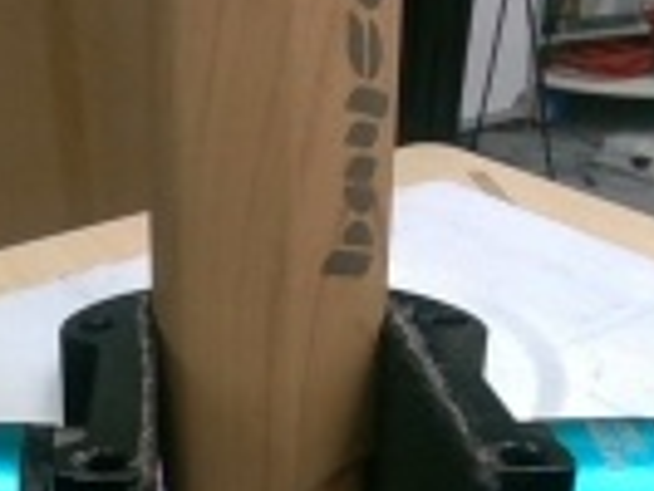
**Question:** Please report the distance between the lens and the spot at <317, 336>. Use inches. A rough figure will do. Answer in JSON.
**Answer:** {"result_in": 4}

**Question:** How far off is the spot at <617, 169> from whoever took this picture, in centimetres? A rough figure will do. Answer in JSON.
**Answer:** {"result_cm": 281}

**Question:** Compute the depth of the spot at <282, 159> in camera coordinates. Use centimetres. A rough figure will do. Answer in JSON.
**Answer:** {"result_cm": 9}

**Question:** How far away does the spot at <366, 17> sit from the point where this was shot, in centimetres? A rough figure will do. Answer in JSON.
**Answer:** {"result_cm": 9}

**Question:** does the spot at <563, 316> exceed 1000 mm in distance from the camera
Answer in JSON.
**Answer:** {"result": false}

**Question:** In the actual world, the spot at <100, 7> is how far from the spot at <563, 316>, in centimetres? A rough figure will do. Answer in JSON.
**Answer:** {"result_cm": 160}

